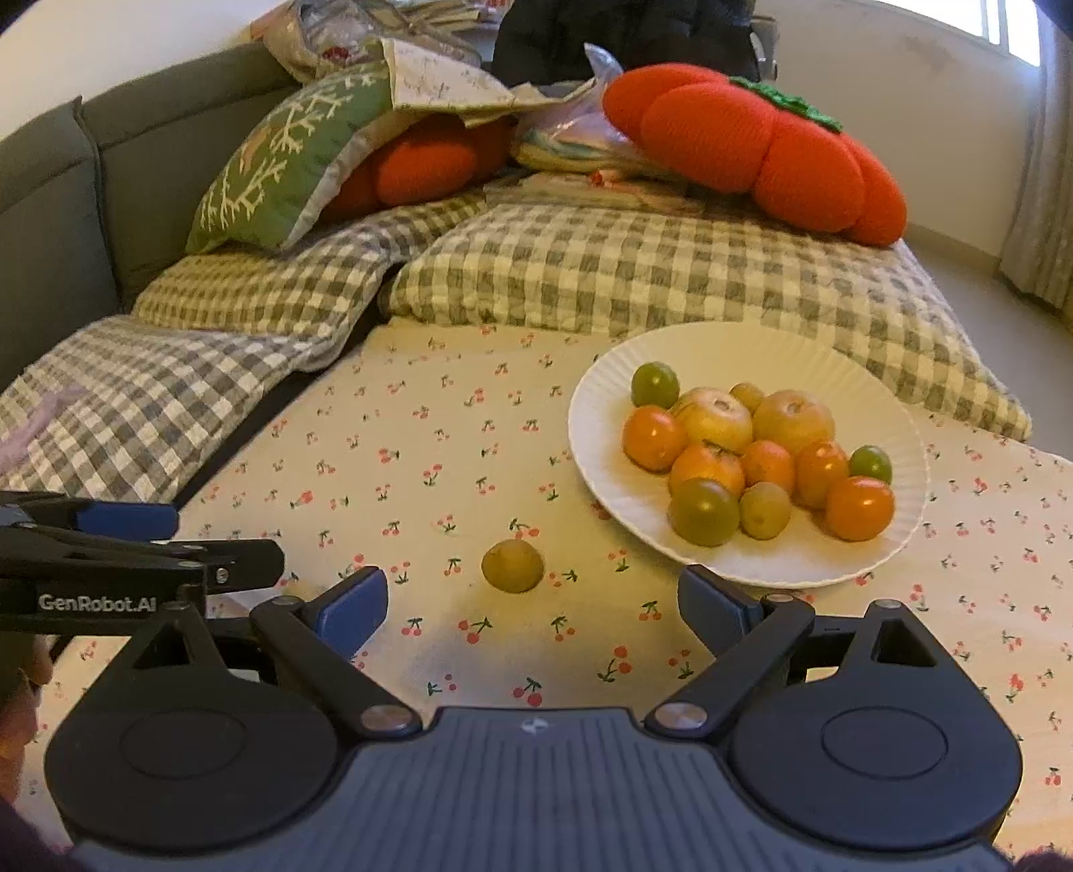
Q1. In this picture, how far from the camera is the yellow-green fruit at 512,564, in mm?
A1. 238 mm.

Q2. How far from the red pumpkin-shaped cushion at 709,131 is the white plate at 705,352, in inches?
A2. 9.3 in.

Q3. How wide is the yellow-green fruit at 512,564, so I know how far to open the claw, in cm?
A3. 2.8 cm.

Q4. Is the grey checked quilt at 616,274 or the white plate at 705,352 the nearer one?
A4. The white plate.

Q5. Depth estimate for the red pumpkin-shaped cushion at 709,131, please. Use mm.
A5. 368 mm.

